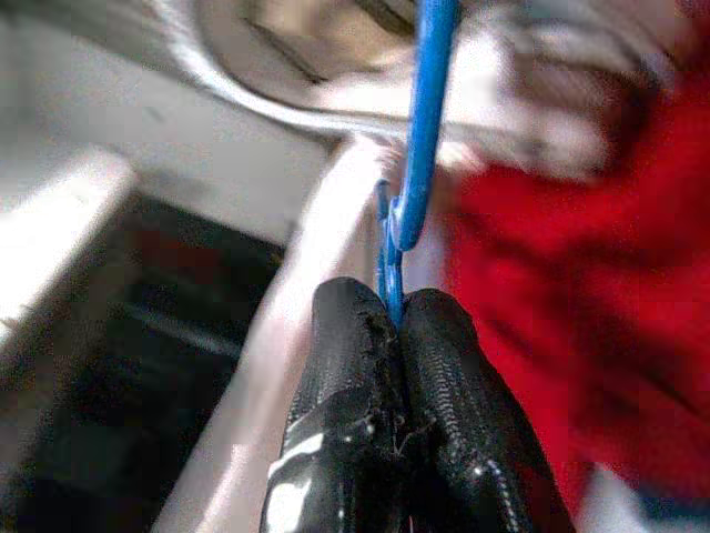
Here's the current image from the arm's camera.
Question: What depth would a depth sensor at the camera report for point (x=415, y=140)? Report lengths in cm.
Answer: 7.0

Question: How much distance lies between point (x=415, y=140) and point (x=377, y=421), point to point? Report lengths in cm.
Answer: 4.2

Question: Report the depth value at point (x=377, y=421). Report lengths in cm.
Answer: 5.7

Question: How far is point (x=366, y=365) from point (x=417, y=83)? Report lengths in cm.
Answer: 4.2

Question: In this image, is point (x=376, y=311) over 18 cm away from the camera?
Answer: No

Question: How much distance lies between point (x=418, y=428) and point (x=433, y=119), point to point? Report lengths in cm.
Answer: 4.5

